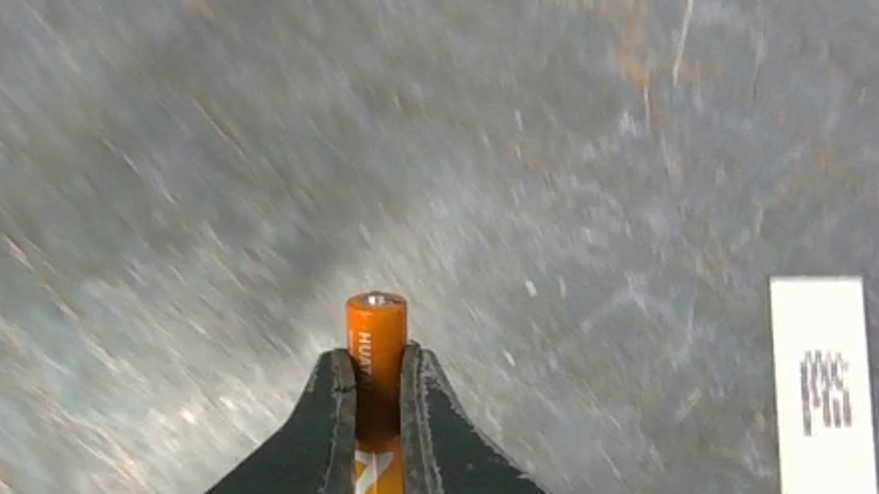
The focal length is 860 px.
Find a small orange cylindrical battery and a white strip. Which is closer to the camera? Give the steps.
Small orange cylindrical battery: at (373, 307), depth: about 14.2 cm
White strip: at (826, 427), depth: about 27.7 cm
Compare the depths: 14.2 < 27.7
Closer: small orange cylindrical battery
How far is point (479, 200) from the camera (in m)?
0.32
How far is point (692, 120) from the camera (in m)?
0.31
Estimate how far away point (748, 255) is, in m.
0.29
